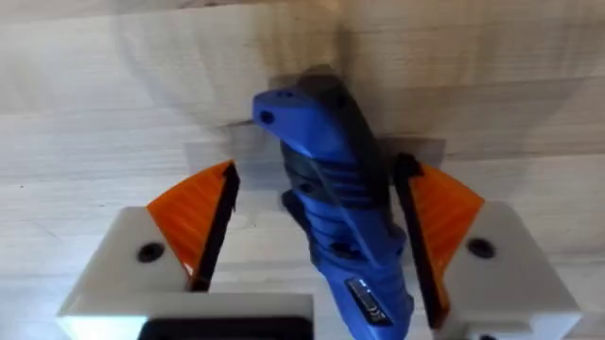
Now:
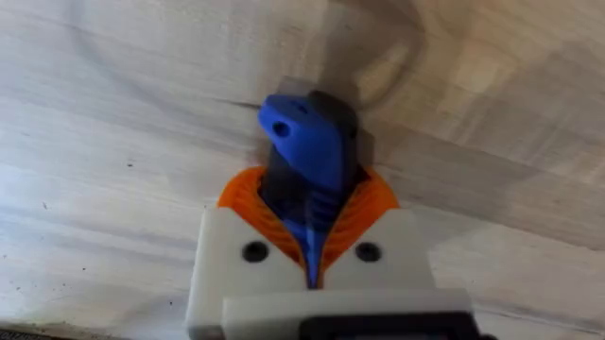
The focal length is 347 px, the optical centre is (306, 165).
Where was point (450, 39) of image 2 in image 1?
out of view
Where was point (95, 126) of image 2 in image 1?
[142, 184]
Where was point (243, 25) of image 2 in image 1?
[213, 56]
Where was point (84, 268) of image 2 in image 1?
hidden
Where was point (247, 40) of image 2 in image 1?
[221, 66]
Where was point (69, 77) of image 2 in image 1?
[110, 152]
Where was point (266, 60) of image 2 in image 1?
[244, 77]
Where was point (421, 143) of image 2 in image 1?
[421, 92]
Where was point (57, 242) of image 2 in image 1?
hidden
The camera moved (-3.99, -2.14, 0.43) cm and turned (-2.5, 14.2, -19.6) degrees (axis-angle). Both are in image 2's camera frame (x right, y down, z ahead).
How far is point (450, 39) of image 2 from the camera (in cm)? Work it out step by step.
In image 1: out of view, so can't triangulate
Estimated depth ≈ 17.5 cm
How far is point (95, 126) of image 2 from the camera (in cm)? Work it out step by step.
In image 1: (142, 184)
Lens distortion: small
With the camera's turn undone = (142, 184) rotated by (2.5, -14.2, 19.6) degrees = (28, 89)
Shift in x = 28 − 95 = -67 px
Pixels from centre = 28 − 306 = -278 px
Depth = (focal length × move right − pixels from centre × move ahead) ÷ shift = (347 × (-3.99) − (-278) × 0.43) ÷ (-67) = (-1384.53 − (-119.54)) ÷ (-67) = -1264.99 ÷ (-67) = 18.9 cm
